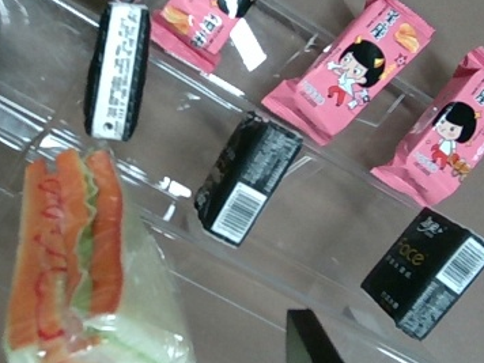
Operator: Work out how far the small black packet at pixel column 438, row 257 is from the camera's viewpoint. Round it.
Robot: Looks like 12 in.
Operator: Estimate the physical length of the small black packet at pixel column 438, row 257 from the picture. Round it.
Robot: I'd say 3 in.
